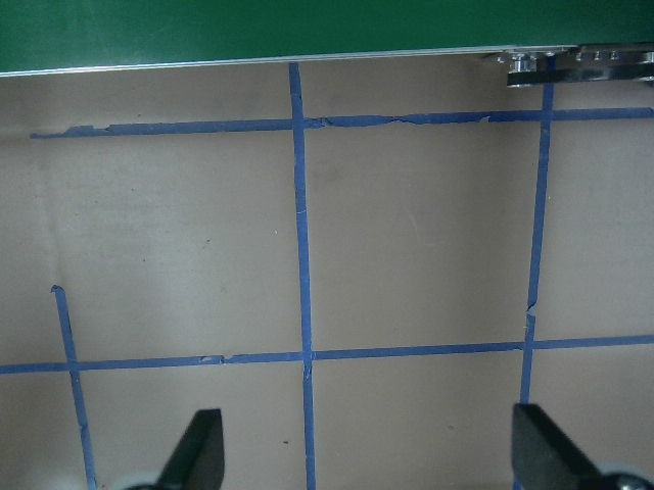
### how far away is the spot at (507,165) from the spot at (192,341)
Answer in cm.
36.7 cm

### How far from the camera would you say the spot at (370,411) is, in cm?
52.8 cm

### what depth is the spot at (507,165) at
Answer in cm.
46.8 cm

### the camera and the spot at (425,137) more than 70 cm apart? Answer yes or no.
no

